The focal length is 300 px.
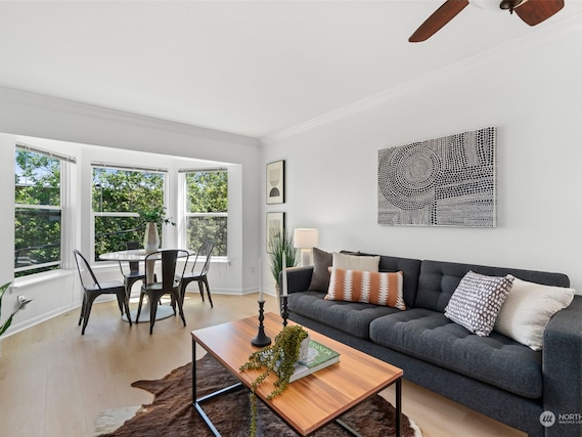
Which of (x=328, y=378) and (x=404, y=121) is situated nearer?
(x=328, y=378)

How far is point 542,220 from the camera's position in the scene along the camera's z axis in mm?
2235

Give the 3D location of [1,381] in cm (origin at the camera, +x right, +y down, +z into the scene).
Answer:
(-219, 123, 226)

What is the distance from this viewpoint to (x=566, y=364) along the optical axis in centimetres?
144

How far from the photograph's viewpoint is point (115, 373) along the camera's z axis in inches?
94.7

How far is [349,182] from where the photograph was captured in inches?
143

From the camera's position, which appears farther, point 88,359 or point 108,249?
point 108,249

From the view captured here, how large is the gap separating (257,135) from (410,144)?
104 inches

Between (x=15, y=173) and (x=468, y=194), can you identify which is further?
(x=15, y=173)

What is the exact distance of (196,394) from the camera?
2094 mm

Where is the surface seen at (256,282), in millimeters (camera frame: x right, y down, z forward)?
(-592, 1095, 5116)

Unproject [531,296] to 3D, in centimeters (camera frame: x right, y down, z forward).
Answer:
(148, 48, 187)

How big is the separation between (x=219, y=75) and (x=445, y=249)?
8.62 ft

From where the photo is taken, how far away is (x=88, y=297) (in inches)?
127

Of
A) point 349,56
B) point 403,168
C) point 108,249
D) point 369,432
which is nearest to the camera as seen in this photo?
point 369,432

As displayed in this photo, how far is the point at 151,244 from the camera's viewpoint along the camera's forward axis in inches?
154

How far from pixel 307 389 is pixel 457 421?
1.16 meters

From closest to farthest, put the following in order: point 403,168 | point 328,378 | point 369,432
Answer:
point 328,378 → point 369,432 → point 403,168

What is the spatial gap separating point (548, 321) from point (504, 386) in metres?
0.43

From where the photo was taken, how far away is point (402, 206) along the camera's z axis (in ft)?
9.98

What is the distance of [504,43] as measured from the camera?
2.33 metres

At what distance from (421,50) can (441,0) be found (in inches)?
22.9

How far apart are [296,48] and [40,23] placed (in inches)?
69.8
